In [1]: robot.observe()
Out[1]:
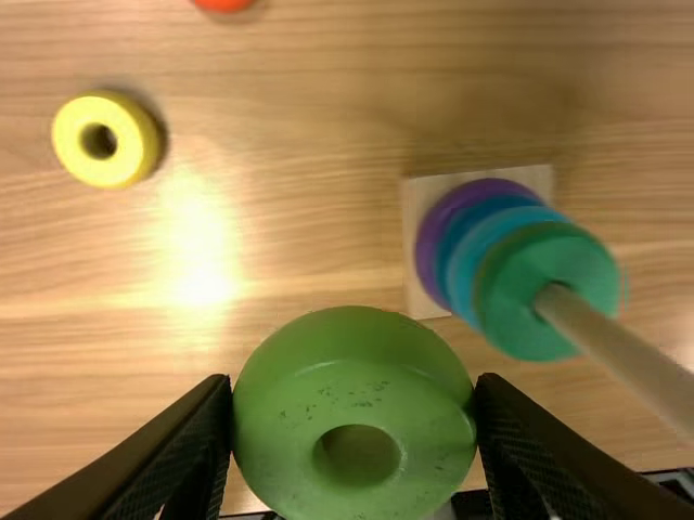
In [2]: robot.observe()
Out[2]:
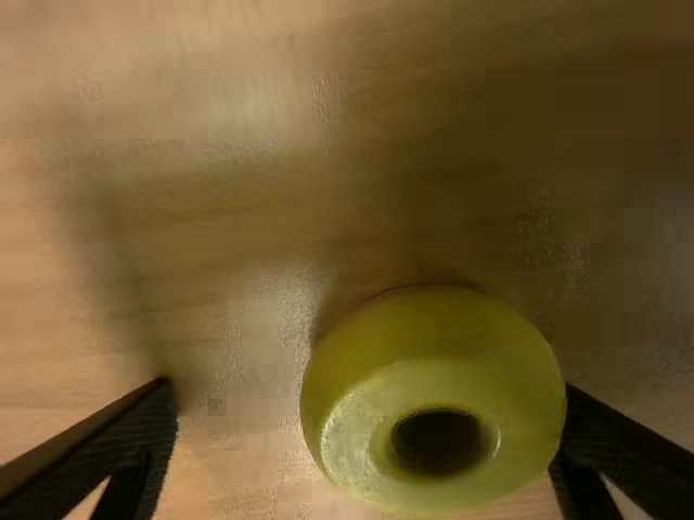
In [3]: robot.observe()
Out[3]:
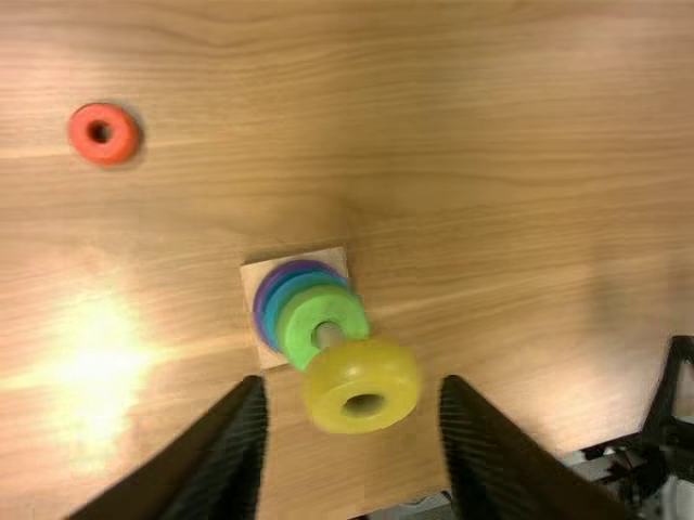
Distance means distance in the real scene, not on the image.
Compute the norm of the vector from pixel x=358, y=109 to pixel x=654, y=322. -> My estimate is 39.8 cm.
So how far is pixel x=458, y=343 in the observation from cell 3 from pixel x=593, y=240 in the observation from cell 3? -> Close to 18.3 cm.
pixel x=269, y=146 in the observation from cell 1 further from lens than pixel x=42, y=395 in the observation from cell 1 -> No.
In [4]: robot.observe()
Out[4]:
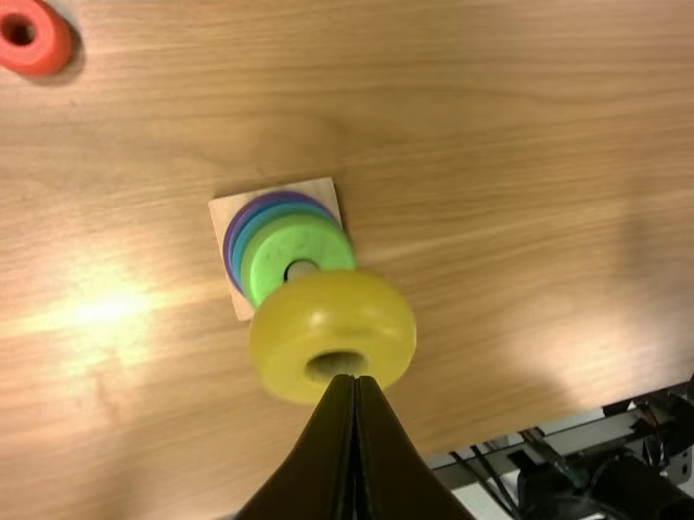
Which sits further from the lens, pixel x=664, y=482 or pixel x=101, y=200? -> Farther: pixel x=664, y=482
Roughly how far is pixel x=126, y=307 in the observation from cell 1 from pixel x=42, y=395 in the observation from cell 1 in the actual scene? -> 8.8 cm or so.
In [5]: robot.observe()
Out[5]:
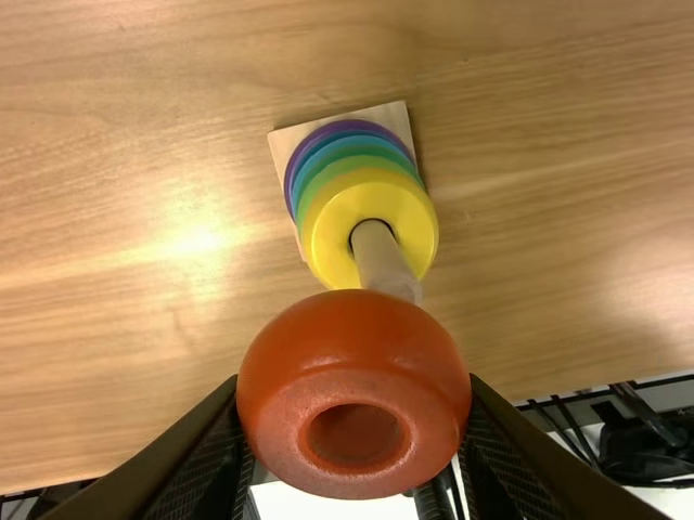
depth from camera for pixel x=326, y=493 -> Roughly 8.3 cm.
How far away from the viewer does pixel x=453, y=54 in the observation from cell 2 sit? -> Estimated at 6.0 cm.
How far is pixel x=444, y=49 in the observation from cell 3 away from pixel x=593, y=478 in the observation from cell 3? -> Approximately 48.0 cm.
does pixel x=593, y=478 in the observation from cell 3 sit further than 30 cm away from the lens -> Yes.
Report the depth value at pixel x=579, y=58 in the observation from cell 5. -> Estimated at 26.2 cm.
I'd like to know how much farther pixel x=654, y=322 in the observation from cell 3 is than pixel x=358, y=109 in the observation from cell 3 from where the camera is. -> Around 10.2 cm deeper.
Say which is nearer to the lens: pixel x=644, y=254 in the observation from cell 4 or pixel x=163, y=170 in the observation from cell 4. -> Pixel x=163, y=170 in the observation from cell 4, by the look of it.
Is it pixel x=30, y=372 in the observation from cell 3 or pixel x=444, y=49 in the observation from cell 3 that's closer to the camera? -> Pixel x=30, y=372 in the observation from cell 3, it seems.
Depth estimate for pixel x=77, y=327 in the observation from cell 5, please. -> Around 30.0 cm.
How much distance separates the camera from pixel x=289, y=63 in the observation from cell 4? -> I'd estimate 28.9 cm.
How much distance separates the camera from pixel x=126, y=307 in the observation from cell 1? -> 25.8 cm.
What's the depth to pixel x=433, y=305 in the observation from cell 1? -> 24.8 cm.
